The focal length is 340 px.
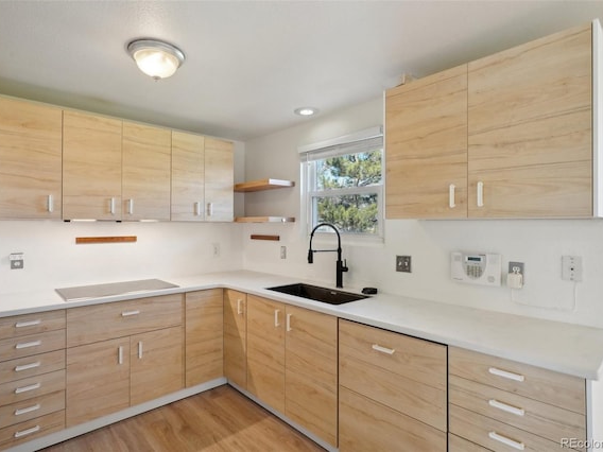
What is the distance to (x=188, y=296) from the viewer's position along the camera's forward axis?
2.71m

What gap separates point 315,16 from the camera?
1559 millimetres

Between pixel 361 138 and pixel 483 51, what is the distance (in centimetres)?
96

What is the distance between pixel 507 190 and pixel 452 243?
61cm

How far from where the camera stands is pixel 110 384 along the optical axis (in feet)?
7.63

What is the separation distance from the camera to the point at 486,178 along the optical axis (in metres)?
1.68

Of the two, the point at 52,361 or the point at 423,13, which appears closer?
the point at 423,13

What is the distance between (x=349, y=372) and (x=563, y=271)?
1207 mm

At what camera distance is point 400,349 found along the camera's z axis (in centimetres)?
170

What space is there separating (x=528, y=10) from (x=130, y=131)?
2642 mm

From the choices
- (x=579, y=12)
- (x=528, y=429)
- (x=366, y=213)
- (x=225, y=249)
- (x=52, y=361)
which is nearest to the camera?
(x=528, y=429)

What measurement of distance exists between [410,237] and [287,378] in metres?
1.28

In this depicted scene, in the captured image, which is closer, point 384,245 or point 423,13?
point 423,13

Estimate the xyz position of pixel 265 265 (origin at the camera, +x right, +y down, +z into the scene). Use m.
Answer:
(-0.37, 0.41, 3.52)

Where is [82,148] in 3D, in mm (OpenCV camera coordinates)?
(-1612, -573, 2459)

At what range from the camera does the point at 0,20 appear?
1540mm

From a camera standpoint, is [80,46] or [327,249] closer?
[80,46]

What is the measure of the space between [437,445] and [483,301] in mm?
831

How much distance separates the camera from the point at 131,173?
2696 mm

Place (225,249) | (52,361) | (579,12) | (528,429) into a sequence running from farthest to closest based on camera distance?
(225,249)
(52,361)
(579,12)
(528,429)

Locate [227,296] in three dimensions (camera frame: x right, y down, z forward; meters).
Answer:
(-0.63, 0.60, 2.88)

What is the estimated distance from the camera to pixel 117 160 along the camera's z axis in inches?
103

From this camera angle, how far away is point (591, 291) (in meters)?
1.68
